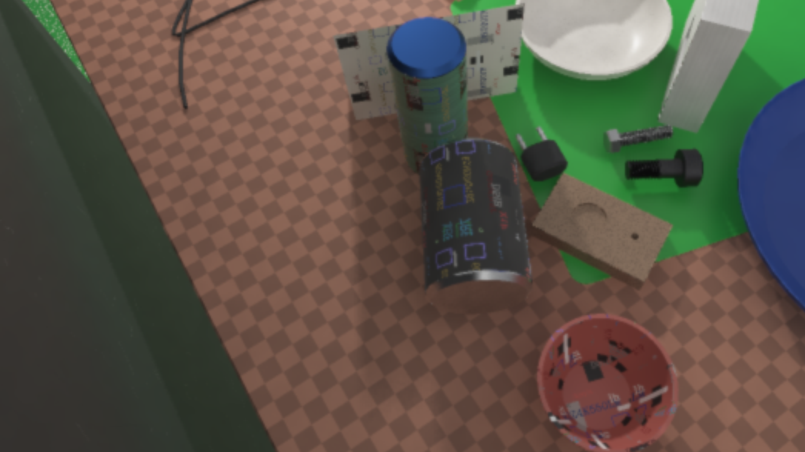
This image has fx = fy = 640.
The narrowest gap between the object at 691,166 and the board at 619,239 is 2 centimeters.
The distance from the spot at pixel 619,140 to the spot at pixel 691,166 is 6 centimeters.
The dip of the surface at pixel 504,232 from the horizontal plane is 31°.
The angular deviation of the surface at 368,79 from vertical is 0°.
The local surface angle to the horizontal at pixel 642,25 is 39°.
